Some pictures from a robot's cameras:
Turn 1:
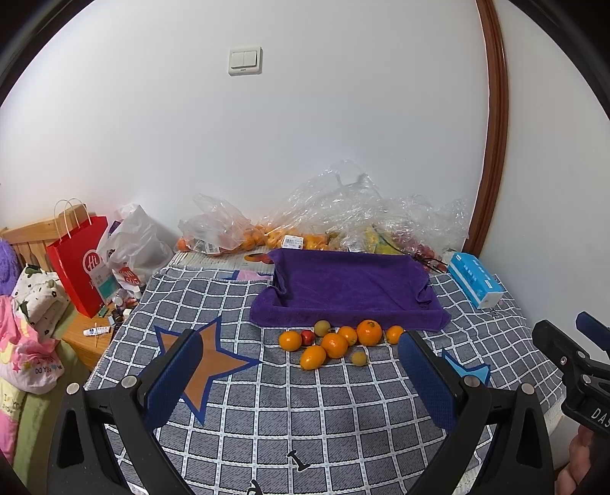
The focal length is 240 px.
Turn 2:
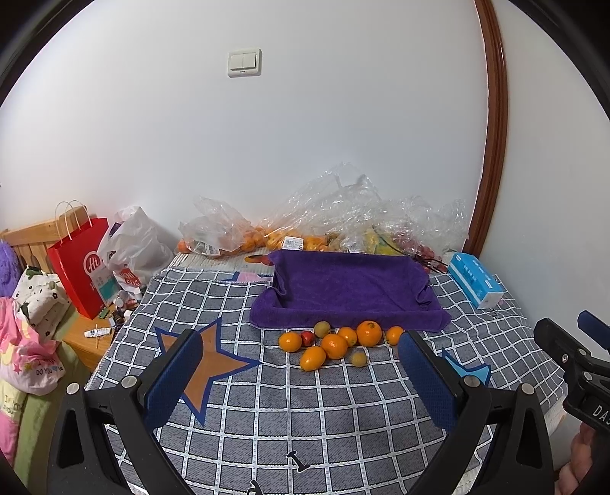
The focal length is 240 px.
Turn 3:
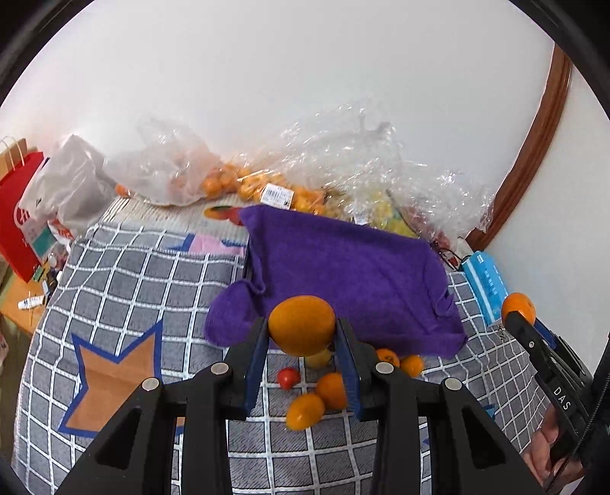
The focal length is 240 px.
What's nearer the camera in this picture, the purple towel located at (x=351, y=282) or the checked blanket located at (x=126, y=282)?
The checked blanket

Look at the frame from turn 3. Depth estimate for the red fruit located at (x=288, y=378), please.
21.3 cm

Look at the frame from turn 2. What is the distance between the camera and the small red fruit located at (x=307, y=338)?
35.5 cm

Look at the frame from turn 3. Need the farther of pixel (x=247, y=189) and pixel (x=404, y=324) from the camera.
Pixel (x=247, y=189)

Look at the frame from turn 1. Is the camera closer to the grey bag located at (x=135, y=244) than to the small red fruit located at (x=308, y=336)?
No

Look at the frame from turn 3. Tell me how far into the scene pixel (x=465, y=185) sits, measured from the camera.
33.0 cm

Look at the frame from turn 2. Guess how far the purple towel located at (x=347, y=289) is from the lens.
48.7 cm

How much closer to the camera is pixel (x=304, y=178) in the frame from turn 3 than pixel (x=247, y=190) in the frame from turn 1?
21.8 cm

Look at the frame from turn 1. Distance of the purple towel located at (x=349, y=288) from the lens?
49.0 cm

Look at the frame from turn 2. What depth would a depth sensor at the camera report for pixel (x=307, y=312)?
38.2 cm

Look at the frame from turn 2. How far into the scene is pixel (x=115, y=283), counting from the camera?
63.1 cm

